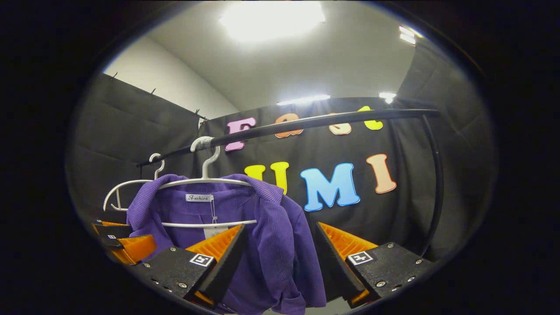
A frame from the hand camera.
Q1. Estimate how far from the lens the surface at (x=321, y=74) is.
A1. 196.6 centimeters

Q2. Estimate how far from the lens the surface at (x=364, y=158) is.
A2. 83.8 centimeters

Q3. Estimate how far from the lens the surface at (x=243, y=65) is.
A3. 168.5 centimeters

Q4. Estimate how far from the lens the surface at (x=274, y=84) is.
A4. 223.5 centimeters

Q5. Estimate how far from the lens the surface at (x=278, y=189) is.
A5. 27.5 centimeters

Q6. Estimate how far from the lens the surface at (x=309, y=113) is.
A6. 108.2 centimeters

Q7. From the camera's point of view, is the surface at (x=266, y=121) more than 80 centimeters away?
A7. yes

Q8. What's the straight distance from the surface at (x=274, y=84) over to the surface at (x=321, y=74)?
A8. 90.3 centimeters

